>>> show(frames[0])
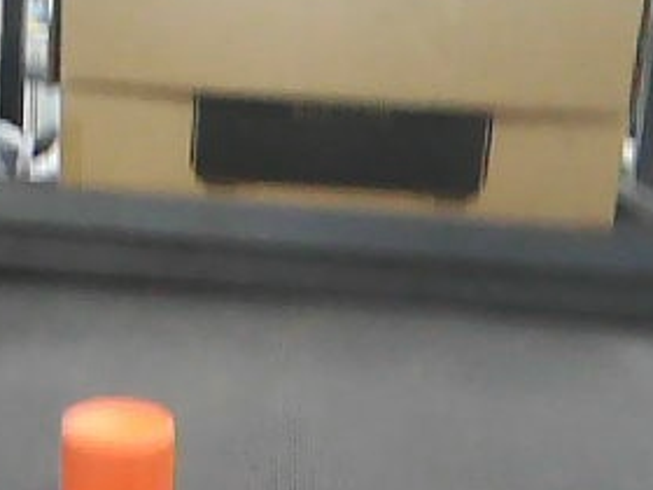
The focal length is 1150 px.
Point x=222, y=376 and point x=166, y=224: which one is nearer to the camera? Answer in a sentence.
Of point x=222, y=376 and point x=166, y=224, the shallower in depth is point x=222, y=376.

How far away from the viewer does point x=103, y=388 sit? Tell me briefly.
The depth of point x=103, y=388 is 713 mm.

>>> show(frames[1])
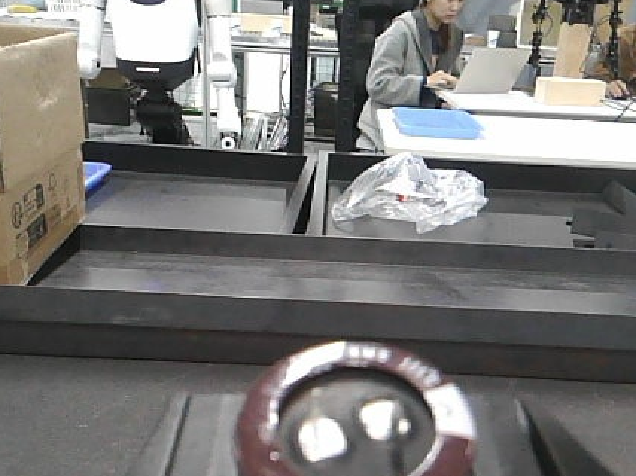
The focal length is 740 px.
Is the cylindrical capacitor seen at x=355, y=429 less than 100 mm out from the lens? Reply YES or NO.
YES

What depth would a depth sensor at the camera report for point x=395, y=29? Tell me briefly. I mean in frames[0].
The camera is separated from point x=395, y=29 by 941 mm.

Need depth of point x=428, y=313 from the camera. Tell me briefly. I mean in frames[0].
The camera depth at point x=428, y=313 is 948 mm.

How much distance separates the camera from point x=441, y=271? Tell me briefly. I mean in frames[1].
Looking through the camera, point x=441, y=271 is about 991 mm away.

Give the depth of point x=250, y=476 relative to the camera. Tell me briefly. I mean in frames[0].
Looking through the camera, point x=250, y=476 is about 604 mm away.

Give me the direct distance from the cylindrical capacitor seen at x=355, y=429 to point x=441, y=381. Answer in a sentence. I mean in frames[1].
The direct distance between the cylindrical capacitor seen at x=355, y=429 and point x=441, y=381 works out to 14 mm.

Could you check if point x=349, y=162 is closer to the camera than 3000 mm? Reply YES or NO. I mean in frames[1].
YES

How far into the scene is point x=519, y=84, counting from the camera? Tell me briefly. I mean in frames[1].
Looking through the camera, point x=519, y=84 is about 2851 mm away.

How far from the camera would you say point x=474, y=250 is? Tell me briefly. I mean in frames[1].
The camera depth at point x=474, y=250 is 997 mm.

